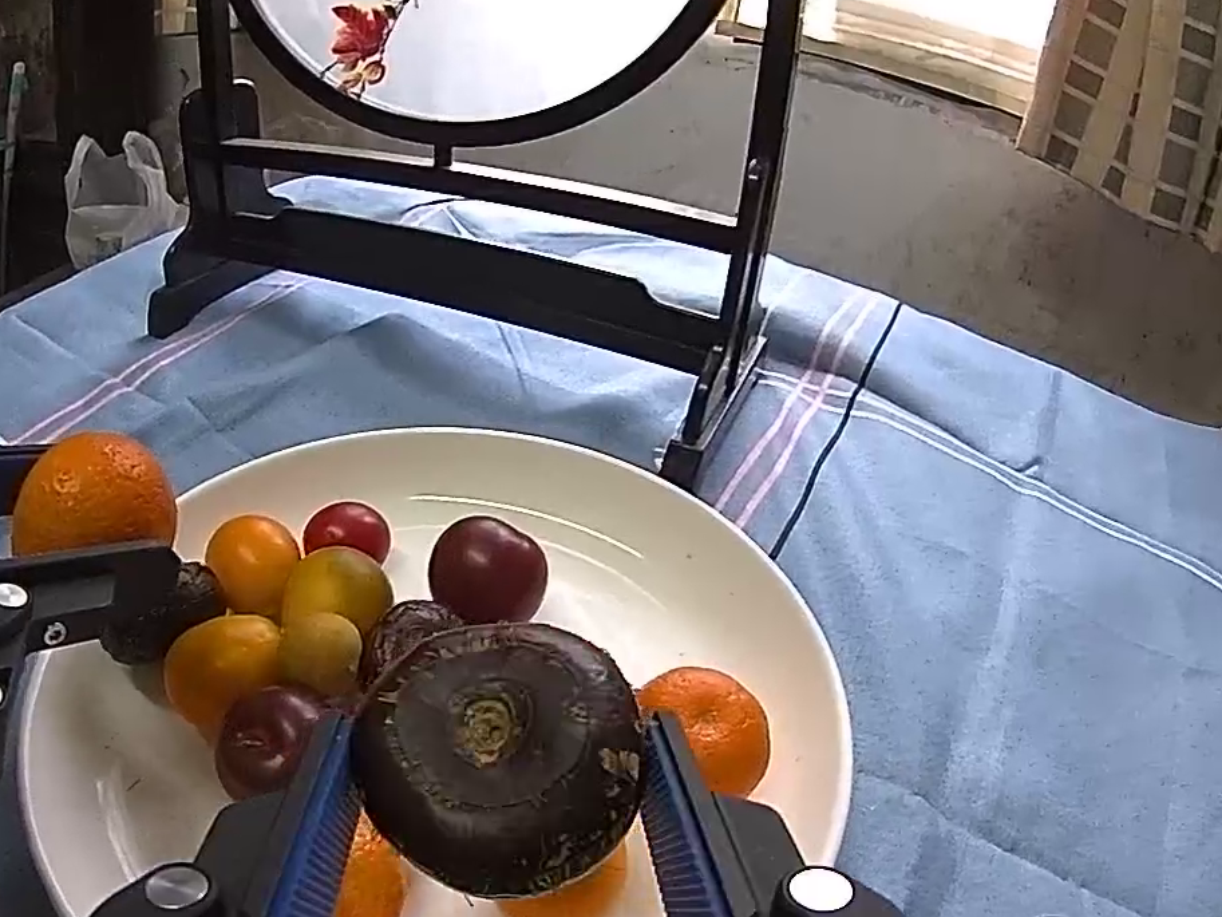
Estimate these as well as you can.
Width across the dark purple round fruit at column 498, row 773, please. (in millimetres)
40

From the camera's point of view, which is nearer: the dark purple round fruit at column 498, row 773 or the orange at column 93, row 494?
dark purple round fruit

